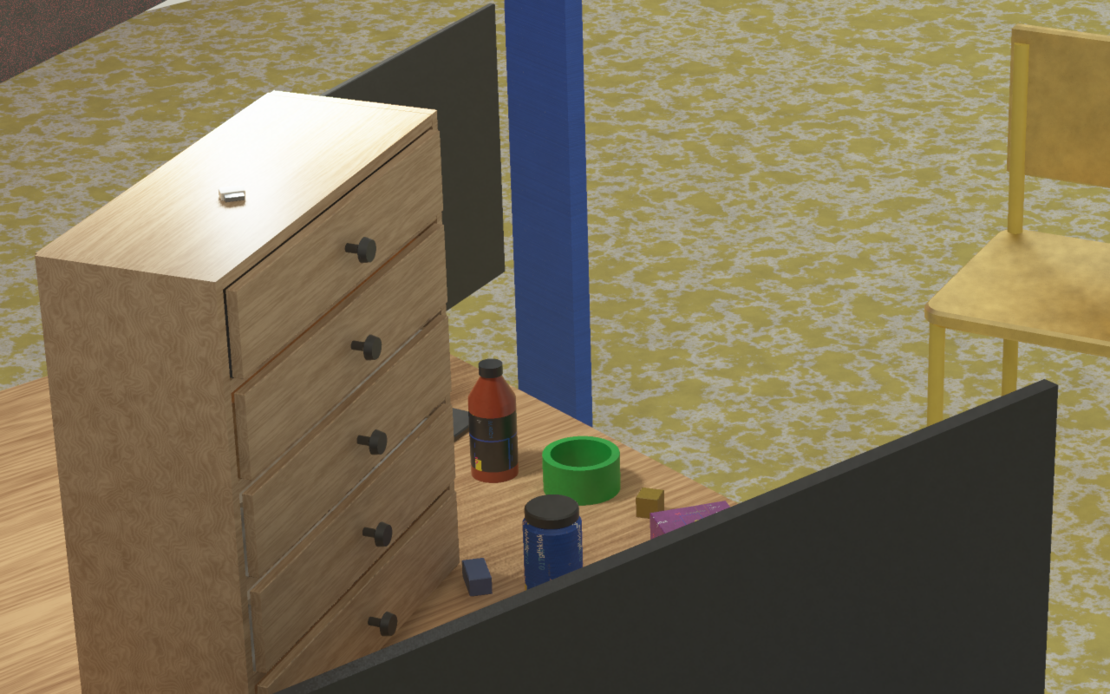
How far apart, point to point, are the bottle at [492, 426] and the jar at [551, 539]? Reply in plain English. Best guess: 1.1 ft.
Less than 7 ft between the lens and the jar at [551, 539]? (Y/N) N.
How far away does the block at [649, 502] sit from the point where this was shot? Reply in plain English. It's about 12.0 ft away.
What's the depth to the bottle at [492, 426]? Reply in plain English. It's roughly 12.2 ft from the lens.
